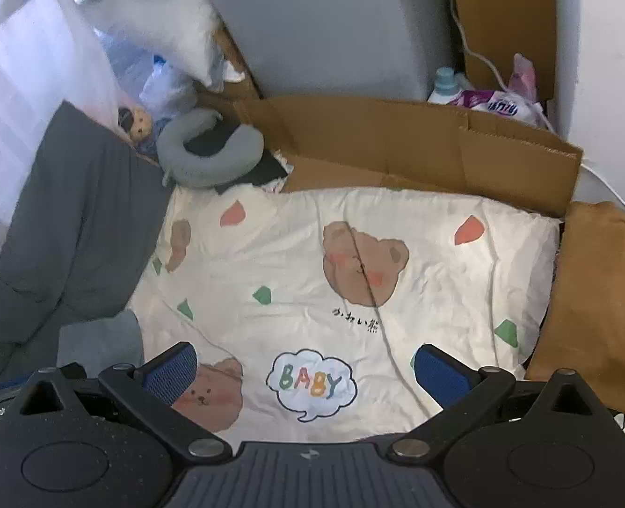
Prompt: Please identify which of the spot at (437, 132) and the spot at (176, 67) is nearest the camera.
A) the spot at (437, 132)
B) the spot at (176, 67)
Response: A)

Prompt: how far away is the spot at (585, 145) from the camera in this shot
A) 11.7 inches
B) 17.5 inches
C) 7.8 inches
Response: B)

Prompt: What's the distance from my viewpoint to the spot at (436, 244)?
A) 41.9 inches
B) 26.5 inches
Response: B)

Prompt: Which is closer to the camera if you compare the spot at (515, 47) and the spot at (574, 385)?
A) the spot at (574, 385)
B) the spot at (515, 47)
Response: A)

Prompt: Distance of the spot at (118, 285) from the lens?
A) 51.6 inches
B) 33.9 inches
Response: B)

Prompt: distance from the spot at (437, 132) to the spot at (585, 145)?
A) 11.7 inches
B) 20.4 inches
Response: A)

